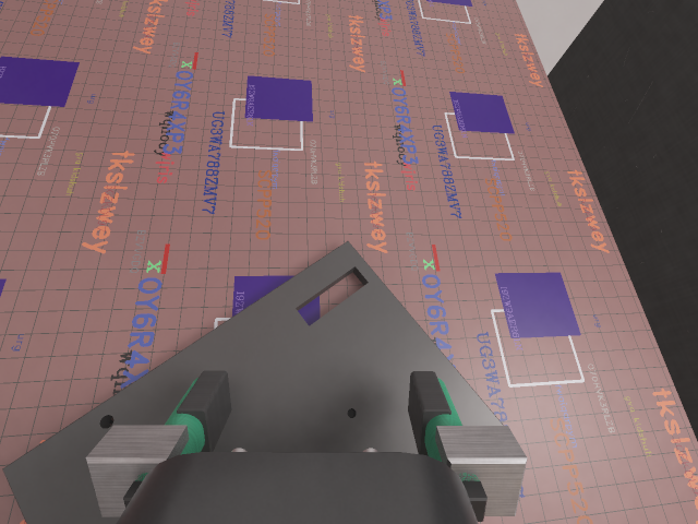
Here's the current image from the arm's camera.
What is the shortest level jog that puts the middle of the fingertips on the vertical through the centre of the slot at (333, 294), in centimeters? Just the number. 4.9
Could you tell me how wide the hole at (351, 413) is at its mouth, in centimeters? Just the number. 0.4
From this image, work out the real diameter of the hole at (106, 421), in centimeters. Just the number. 0.5
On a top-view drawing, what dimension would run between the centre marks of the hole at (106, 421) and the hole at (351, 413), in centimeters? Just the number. 10.4
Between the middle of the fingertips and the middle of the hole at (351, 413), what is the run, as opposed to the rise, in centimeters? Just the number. 1.8
